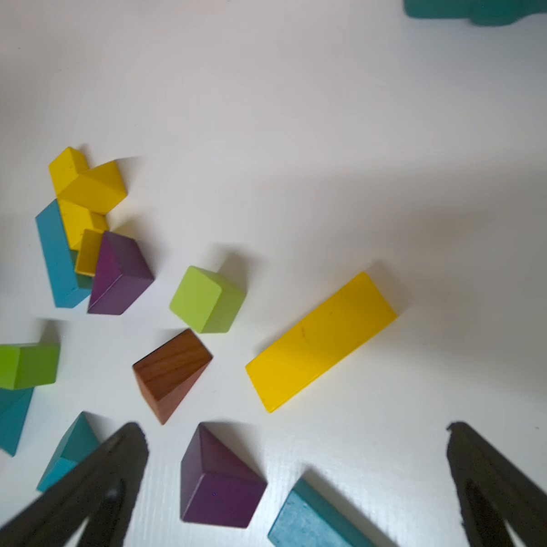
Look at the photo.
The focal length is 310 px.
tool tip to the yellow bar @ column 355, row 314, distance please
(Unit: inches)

~3.5 inches

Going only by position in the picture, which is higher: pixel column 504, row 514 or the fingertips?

The fingertips

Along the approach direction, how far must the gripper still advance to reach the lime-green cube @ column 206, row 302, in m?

~0.095 metres

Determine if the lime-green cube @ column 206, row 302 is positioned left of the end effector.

Yep

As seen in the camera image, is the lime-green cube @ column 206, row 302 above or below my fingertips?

Above

